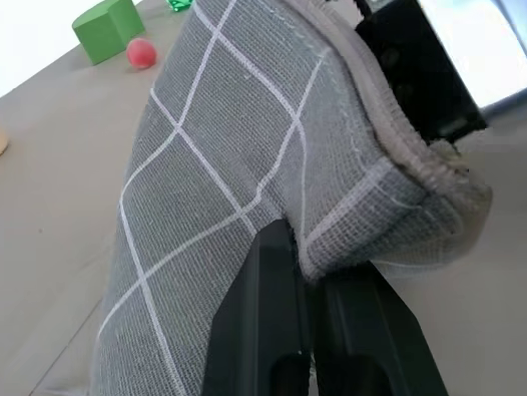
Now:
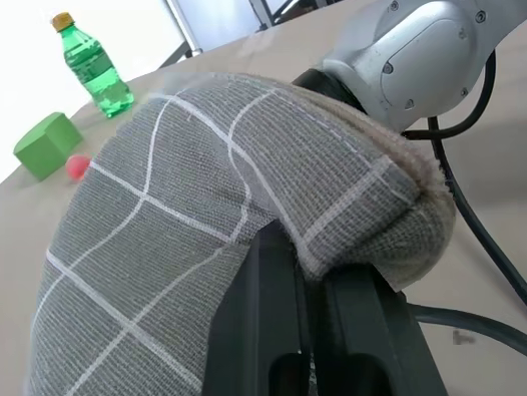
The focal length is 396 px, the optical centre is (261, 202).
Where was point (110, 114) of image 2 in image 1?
[177, 8]
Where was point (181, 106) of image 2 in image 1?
moved
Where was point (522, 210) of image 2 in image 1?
out of view
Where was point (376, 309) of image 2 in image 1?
on the gripper
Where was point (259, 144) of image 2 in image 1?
moved
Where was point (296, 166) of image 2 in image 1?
moved
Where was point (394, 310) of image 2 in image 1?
on the gripper
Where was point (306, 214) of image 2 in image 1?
moved
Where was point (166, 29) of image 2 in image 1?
out of view
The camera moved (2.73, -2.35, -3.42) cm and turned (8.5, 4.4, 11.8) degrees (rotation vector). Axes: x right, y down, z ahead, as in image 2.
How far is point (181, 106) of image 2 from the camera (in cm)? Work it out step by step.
In image 1: it moved, so can't triangulate
Depth by eye ≈ 11.9 cm
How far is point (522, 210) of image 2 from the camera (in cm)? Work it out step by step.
In image 1: out of view, so can't triangulate
Depth by eye ≈ 19.2 cm
